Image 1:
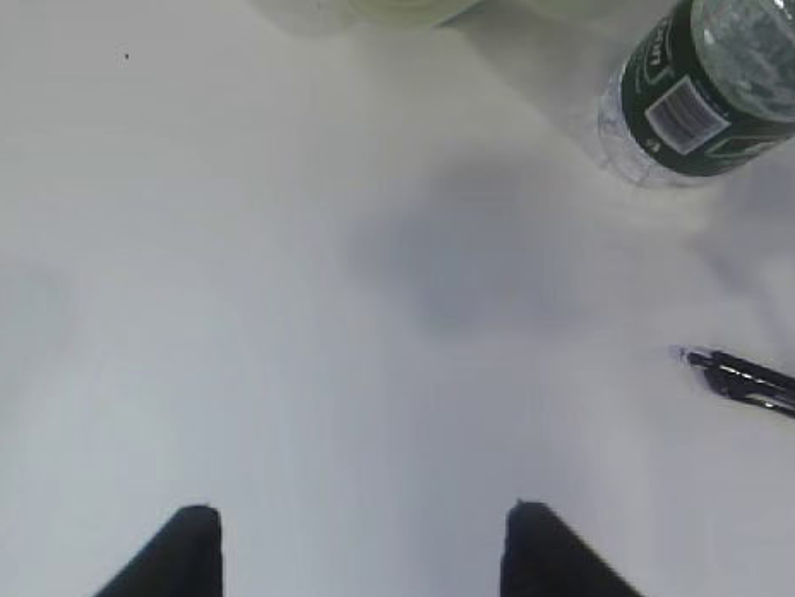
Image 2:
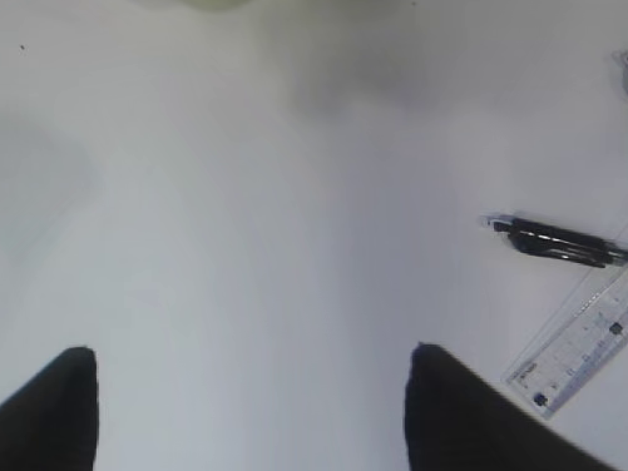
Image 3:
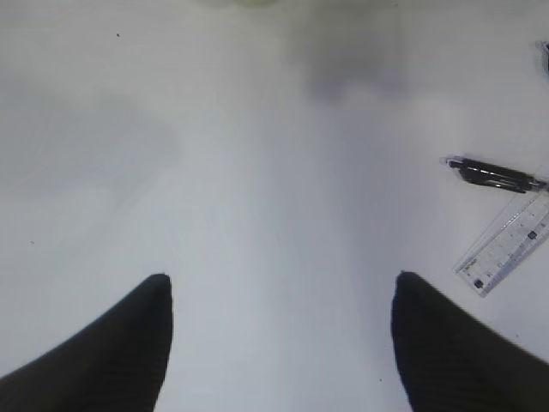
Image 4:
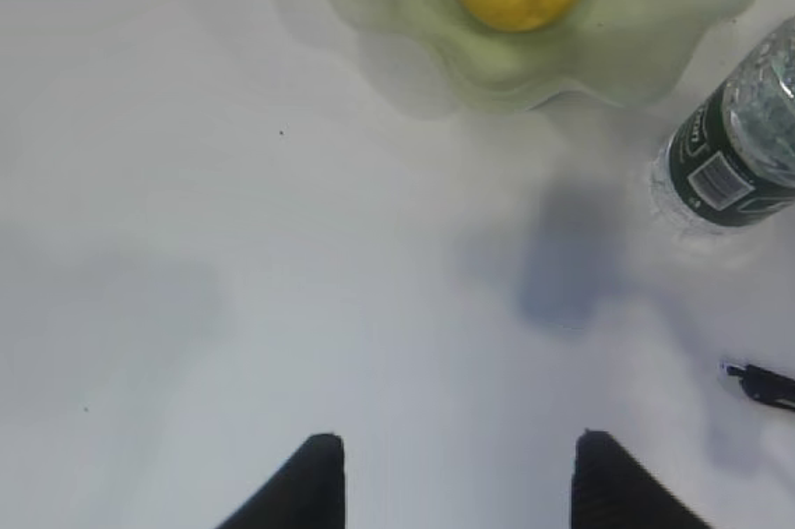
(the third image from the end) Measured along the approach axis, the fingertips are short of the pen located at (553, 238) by 7.0 inches.
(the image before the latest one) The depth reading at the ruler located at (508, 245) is 12.0 inches.
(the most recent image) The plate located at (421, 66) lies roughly 11.2 inches from the fingertips.
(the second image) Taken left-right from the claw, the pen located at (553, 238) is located 5.8 inches right.
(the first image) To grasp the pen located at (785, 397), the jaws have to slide right.
